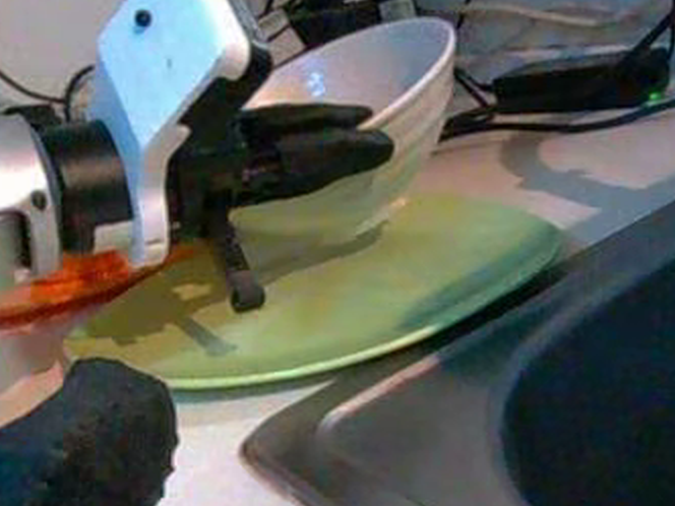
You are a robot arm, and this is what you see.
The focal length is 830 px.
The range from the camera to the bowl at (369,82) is 463mm.
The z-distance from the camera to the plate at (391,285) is 389mm.
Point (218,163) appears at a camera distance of 315mm.
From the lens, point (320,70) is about 479mm away.
